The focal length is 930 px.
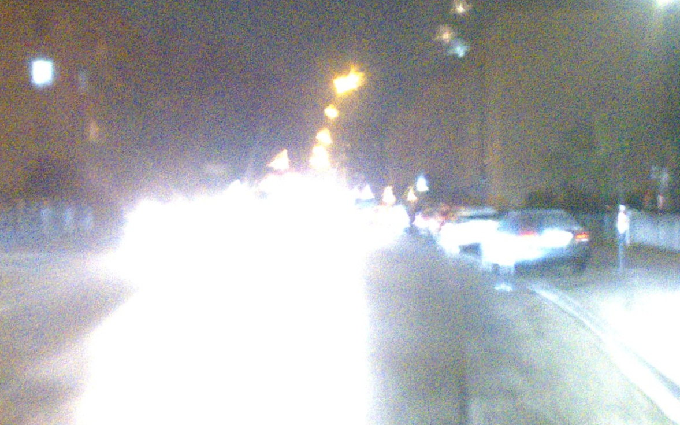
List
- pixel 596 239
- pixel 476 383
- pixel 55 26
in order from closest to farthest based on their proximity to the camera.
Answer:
pixel 476 383 < pixel 596 239 < pixel 55 26

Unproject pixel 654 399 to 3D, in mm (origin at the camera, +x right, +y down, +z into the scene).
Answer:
(2496, 1412, 7258)

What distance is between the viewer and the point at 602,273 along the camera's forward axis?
68.5 feet

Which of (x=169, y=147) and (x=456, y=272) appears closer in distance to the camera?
(x=456, y=272)

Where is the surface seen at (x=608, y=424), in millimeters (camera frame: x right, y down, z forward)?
(1891, 1430, 6492)

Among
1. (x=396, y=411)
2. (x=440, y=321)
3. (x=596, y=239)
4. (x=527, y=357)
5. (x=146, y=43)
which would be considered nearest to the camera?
(x=396, y=411)

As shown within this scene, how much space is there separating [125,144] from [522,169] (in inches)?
1307

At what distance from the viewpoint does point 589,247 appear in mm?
21120

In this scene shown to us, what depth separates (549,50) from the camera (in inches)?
2651

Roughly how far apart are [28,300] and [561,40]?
188 feet

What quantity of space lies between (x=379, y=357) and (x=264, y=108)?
42263 millimetres

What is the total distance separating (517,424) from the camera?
658cm

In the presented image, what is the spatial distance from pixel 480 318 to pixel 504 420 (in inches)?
282

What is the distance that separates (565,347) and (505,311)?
13.5 feet

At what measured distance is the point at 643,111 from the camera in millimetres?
67127

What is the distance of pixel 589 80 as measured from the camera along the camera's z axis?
221 ft

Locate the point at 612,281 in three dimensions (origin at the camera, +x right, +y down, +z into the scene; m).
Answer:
(6.04, 1.46, 20.37)

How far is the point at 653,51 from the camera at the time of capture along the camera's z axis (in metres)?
67.2

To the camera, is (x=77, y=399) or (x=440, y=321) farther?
(x=440, y=321)

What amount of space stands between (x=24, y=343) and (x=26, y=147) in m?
53.3

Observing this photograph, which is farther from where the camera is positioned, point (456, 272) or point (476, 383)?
point (456, 272)

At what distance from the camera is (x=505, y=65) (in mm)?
67461

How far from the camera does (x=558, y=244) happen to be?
20974 mm
